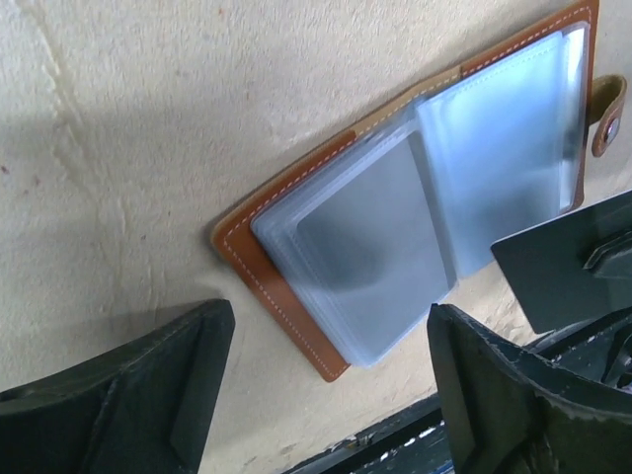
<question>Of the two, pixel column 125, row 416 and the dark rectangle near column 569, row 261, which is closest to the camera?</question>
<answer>Pixel column 125, row 416</answer>
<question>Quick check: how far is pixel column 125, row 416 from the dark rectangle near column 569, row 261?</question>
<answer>~14.7 centimeters</answer>
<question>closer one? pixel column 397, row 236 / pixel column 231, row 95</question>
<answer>Pixel column 231, row 95</answer>
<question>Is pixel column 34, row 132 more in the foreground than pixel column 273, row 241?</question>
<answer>Yes</answer>
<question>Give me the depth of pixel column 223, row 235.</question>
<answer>~13.1 centimeters</answer>
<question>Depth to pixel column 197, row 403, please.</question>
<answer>~11.7 centimeters</answer>
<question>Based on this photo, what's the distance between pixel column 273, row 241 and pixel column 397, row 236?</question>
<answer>~5.0 centimeters</answer>
